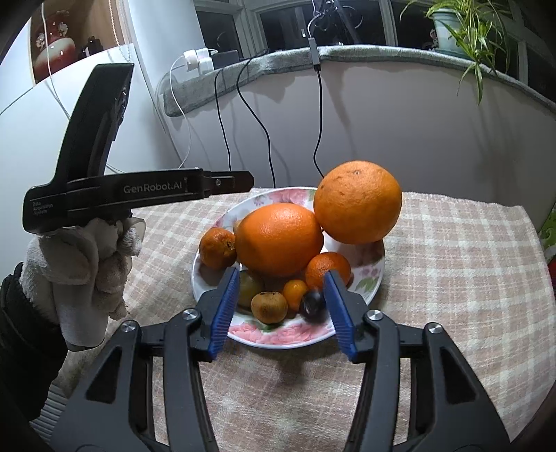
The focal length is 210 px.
**Question:** From where the camera sits, does the green fruit @ column 248, row 287 lie nearer than the dark plum @ column 313, row 304? (yes/no)
**Answer:** No.

**Question:** From where the camera sits, does the checked tablecloth @ column 452, row 278 lie nearer than the floral white plate @ column 306, row 336? (yes/no)
**Answer:** No.

**Question:** From where the camera sits, does the brown longan @ column 269, row 308 lie nearer than the spot at pixel column 265, row 103? (yes/no)
**Answer:** Yes.

**Question:** From where the camera sits, does the spot at pixel column 103, row 292 lie nearer than the spot at pixel column 176, row 298? (yes/no)
**Answer:** Yes.

